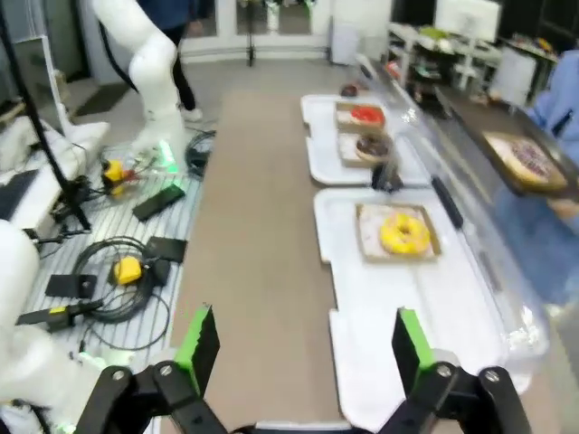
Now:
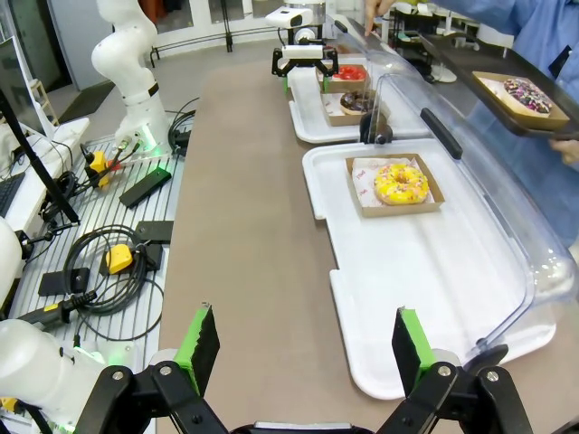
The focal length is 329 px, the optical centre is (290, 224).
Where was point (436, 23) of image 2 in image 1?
[456, 60]
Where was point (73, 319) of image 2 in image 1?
[78, 323]
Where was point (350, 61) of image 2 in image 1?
[369, 101]
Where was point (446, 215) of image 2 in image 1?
[443, 269]
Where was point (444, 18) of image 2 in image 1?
[465, 57]
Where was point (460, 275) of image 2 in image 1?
[448, 326]
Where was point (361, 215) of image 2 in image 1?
[364, 260]
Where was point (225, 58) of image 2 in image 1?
[246, 72]
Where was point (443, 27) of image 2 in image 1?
[463, 65]
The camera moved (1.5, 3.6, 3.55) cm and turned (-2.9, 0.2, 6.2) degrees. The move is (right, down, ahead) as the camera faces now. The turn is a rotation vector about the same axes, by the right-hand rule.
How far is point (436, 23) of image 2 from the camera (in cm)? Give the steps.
In image 1: (456, 60)
Lens distortion: too large to triangulate
Depth by eye ≈ 268.8 cm
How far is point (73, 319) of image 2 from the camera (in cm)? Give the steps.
In image 1: (78, 323)
Lens distortion: too large to triangulate
Depth by eye ≈ 56.7 cm
